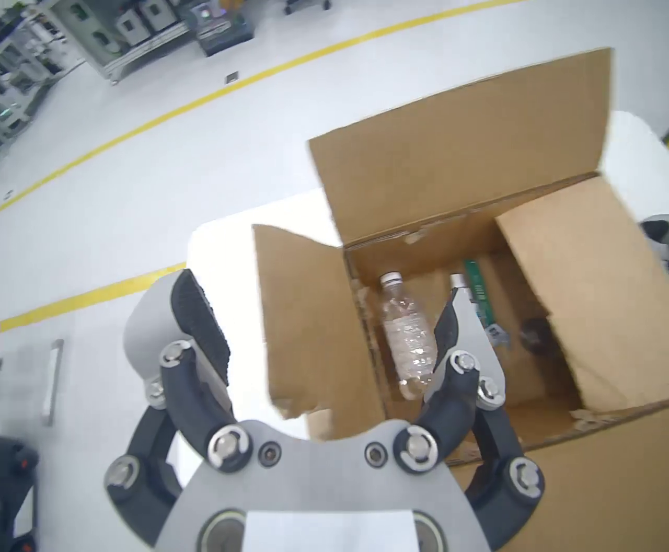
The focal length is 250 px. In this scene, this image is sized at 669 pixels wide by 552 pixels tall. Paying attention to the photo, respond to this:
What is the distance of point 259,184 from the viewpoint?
1420 millimetres

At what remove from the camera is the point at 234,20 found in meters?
1.87

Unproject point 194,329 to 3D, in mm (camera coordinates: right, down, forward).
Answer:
(-50, 19, 94)

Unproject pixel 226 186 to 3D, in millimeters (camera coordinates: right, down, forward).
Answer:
(-600, -551, 1483)

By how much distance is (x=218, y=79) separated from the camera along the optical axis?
1.88 m

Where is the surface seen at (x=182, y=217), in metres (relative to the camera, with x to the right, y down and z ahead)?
(-0.877, -0.374, 1.491)

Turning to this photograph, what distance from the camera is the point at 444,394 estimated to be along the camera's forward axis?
7.2 centimetres

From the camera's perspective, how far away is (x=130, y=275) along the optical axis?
1.44 meters

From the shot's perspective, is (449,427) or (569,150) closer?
(449,427)

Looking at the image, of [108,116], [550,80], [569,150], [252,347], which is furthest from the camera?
[108,116]

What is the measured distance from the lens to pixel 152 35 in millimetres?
2098

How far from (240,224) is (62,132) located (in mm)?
3456

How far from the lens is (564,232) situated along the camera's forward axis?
9.26 inches

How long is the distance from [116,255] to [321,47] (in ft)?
6.52

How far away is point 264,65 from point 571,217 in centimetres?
229.7

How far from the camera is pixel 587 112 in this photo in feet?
0.72

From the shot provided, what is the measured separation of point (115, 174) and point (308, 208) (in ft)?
7.05

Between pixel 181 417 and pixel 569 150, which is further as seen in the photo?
pixel 569 150

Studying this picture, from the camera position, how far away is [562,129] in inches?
9.05

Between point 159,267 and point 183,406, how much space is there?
162.4 cm

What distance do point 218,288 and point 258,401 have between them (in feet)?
0.78

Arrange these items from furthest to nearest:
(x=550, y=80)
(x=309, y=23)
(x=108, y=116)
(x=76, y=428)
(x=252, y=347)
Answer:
(x=108, y=116)
(x=309, y=23)
(x=76, y=428)
(x=252, y=347)
(x=550, y=80)

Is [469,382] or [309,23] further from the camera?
[309,23]
